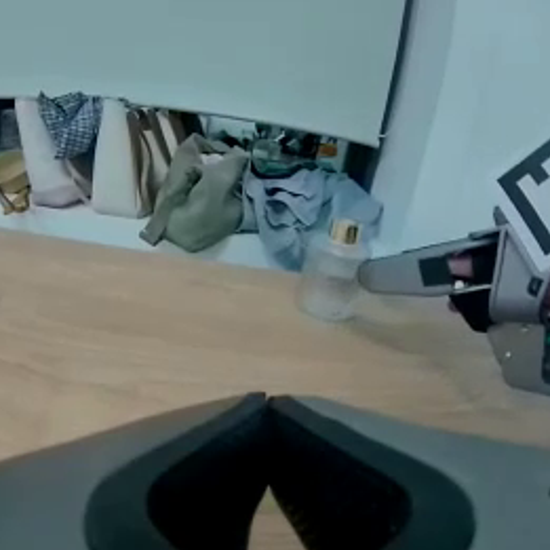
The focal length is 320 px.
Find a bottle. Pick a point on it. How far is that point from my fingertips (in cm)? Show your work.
Where the fingertips would meet: pixel (291, 391), depth ~ 11.0 cm
Bottle: pixel (327, 287), depth ~ 31.7 cm
Ahead = object depth - fingertip depth = 31.7 - 11.0 = 20.7 cm
Right of the fingertips ~ 5.1 cm
Down from the fingertips ~ -1.0 cm
Distance = sqrt(ahead**2 + right**2 + down**2) = sqrt(20.7**2 + 5.1**2 + (-1.0)**2) = 21.3 cm
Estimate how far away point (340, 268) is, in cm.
31.0
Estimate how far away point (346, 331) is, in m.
0.315
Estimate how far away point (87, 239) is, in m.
0.671
